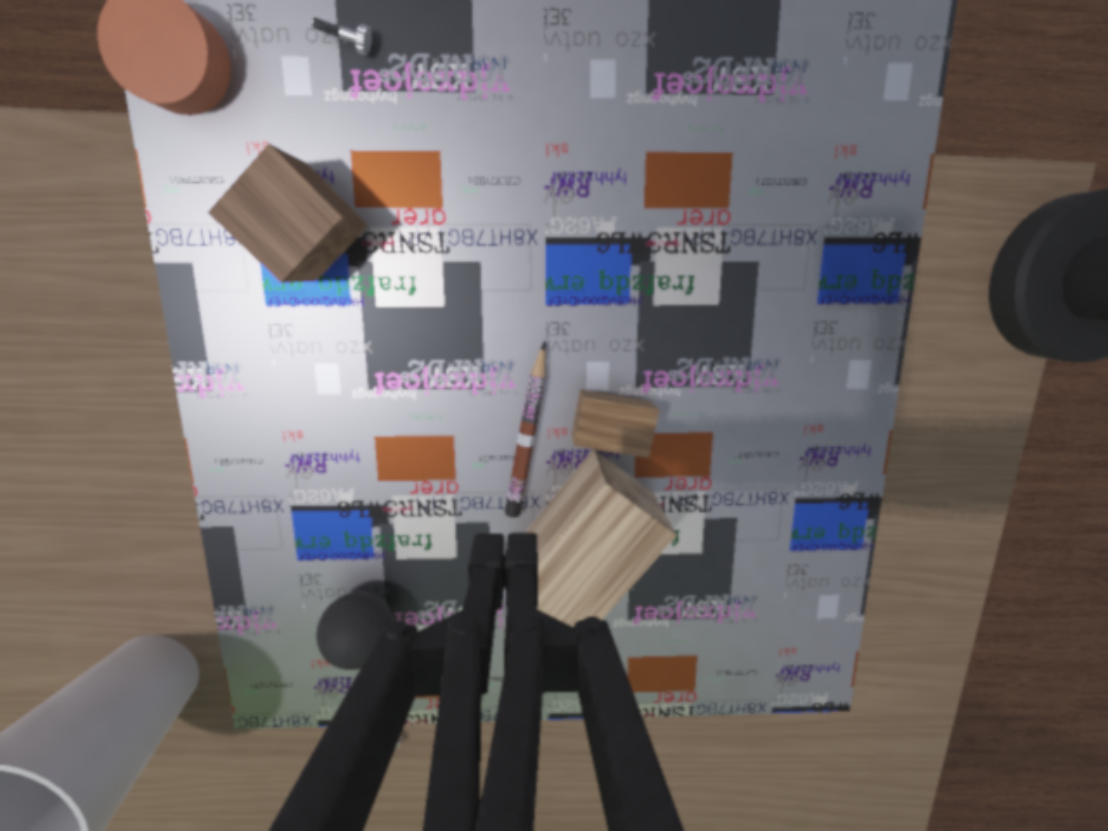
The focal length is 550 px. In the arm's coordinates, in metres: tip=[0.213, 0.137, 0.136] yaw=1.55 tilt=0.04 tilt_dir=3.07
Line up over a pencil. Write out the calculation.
Pencil: pixel (527, 437)
Going straight down, the gripper lands at: (519, 426)
Offset right in the image ≈ 0.004 m
Offset up in the image ≈ -0.004 m
Image right, in the arm's axes = (cos(yaw), sin(yaw)) = (cos(1.55), sin(1.55)) = (0.021, 1.000)
Image up, in the arm's axes = (-sin(yaw), cos(yaw)) = (-1.000, 0.021)
Move = offset right × image right + offset up × image up = 0.004 × (0.021, 1.000) + (-0.004) × (-1.000, 0.021) = (0.004, 0.004) m
Target = tip + move = (0.213, 0.137) + (0.004, 0.004) = (0.217, 0.141) m
Length of the move = √(0.004² + 0.004²) = 0.006 m
Lined up to begin with (within 0.02 m)? 0.006 < 0.02, so yes
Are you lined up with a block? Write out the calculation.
Block: pixel (615, 423)
Going straight down, the gripper lands at: (519, 426)
Offset right in the image ≈ 0.052 m
Offset up in the image ≈ 0.007 m
Image right, in the arm's axes = (cos(yaw), sin(yaw)) = (cos(1.55), sin(1.55)) = (0.021, 1.000)
Image up, in the arm's axes = (-sin(yaw), cos(yaw)) = (-1.000, 0.021)
Move = offset right × image right + offset up × image up = 0.052 × (0.021, 1.000) + 0.007 × (-1.000, 0.021) = (-0.006, 0.052) m
Target = tip + move = (0.213, 0.137) + (-0.006, 0.052) = (0.207, 0.189) m
Length of the move = √((-0.006)² + 0.052²) = 0.052 m
Lined up (within 0.02 m)? 0.052 ≥ 0.02, so no
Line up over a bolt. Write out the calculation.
Bolt: pixel (345, 33)
Going straight down, the gripper lands at: (519, 426)
Offset right in the image ≈ -0.078 m
Offset up in the image ≈ 0.195 m
Image right, in the arm's axes = (cos(yaw), sin(yaw)) = (cos(1.55), sin(1.55)) = (0.021, 1.000)
Image up, in the arm's axes = (-sin(yaw), cos(yaw)) = (-1.000, 0.021)
Move = offset right × image right + offset up × image up = -0.078 × (0.021, 1.000) + 0.195 × (-1.000, 0.021) = (-0.197, -0.074) m
Target = tip + move = (0.213, 0.137) + (-0.197, -0.074) = (0.016, 0.063) m
Length of the move = √((-0.197)² + (-0.074)²) = 0.210 m
Lined up to begin with (within 0.02 m)? 0.210 ≥ 0.02, so no
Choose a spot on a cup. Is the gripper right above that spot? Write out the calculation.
Cup: pixel (92, 738)
Going straight down, the gripper lands at: (519, 426)
Offset right in the image ≈ -0.207 m
Offset up in the image ≈ -0.133 m
Image right, in the arm's axes = (cos(yaw), sin(yaw)) = (cos(1.55), sin(1.55)) = (0.021, 1.000)
Image up, in the arm's axes = (-sin(yaw), cos(yaw)) = (-1.000, 0.021)
Move = offset right × image right + offset up × image up = -0.207 × (0.021, 1.000) + (-0.133) × (-1.000, 0.021) = (0.129, -0.210) m
Target = tip + move = (0.213, 0.137) + (0.129, -0.210) = (0.342, -0.073) m
Length of the move = √(0.129² + (-0.210)²) = 0.246 m
Lined up (within 0.02 m)? 0.246 ≥ 0.02, so no
